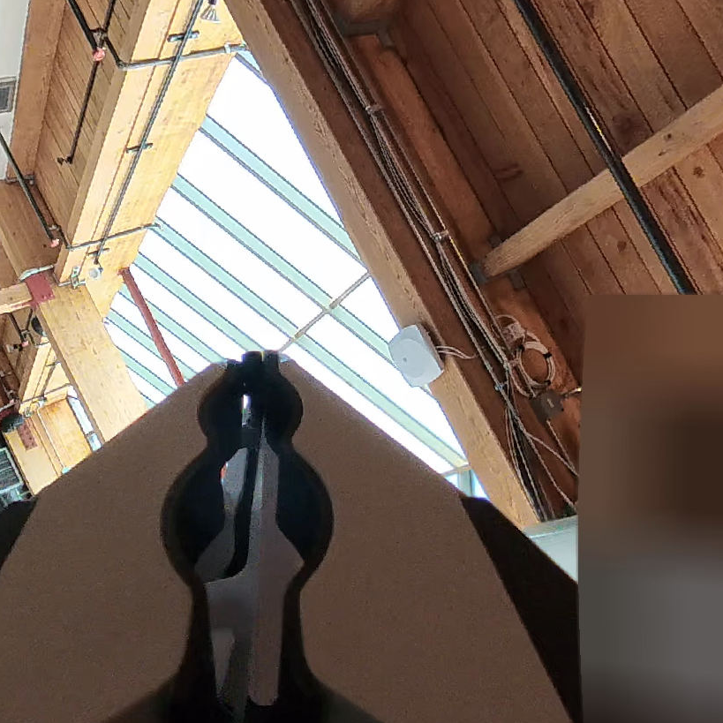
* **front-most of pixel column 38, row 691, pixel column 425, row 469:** Pixel column 38, row 691.
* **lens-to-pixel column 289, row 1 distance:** 10.6 feet.
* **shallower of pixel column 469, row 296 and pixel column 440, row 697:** Pixel column 440, row 697.
